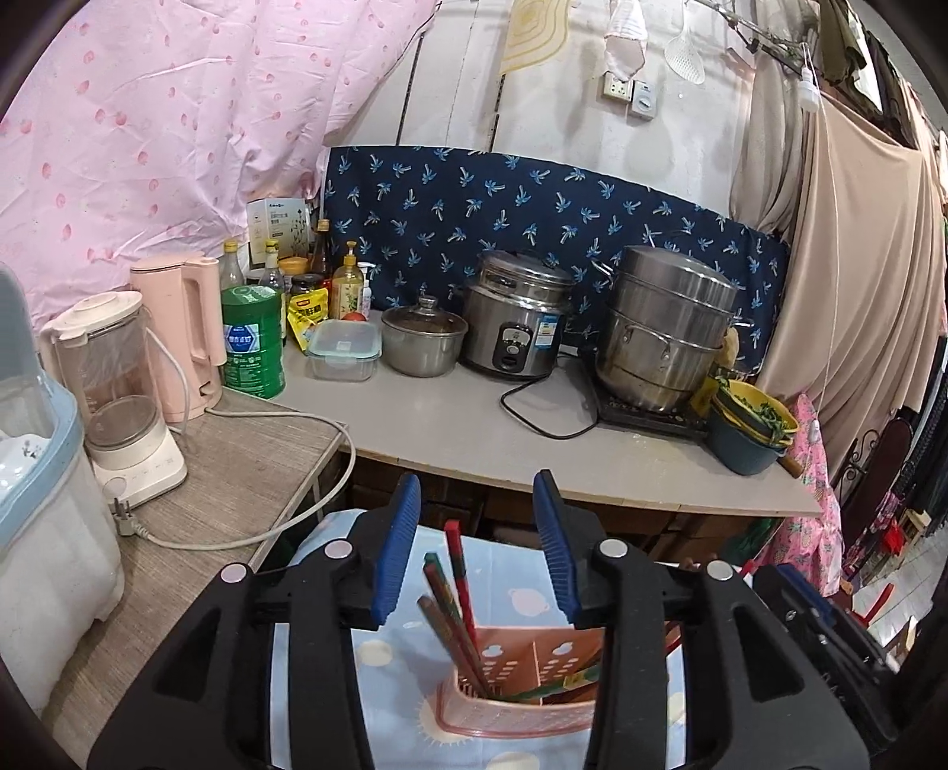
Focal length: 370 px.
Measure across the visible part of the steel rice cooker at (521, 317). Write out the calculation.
Actual size ≈ 22.5 cm
Edges: (465, 302), (563, 328)
Apparent size = √((563 − 465)² + (328 − 302)²) = 101 px
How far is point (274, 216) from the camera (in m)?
0.754
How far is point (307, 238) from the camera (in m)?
0.921
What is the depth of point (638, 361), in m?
0.675
